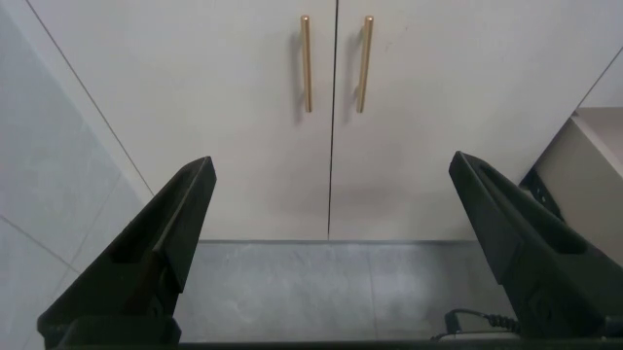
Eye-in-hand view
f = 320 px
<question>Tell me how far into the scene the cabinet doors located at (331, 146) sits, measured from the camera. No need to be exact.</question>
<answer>Approximately 58 centimetres.</answer>
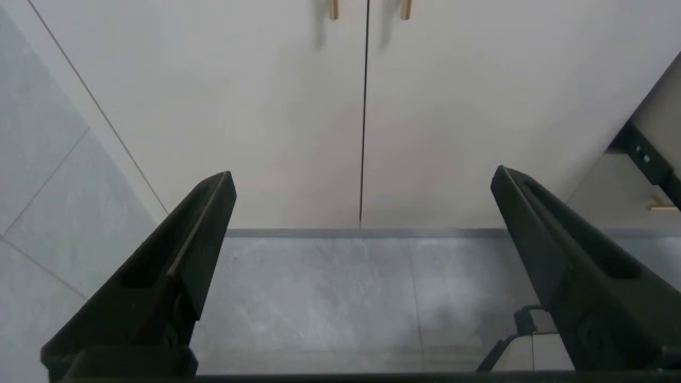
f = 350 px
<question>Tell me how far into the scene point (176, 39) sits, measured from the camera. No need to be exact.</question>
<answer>Approximately 41 centimetres.</answer>
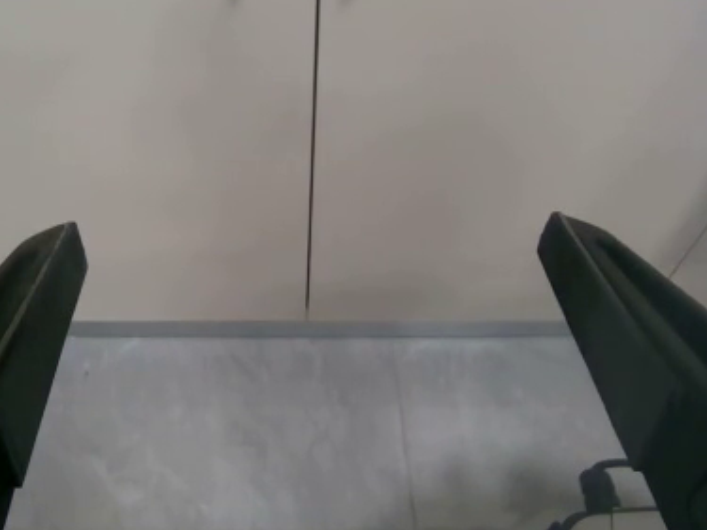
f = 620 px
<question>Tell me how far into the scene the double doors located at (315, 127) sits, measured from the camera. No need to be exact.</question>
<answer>Approximately 52 centimetres.</answer>
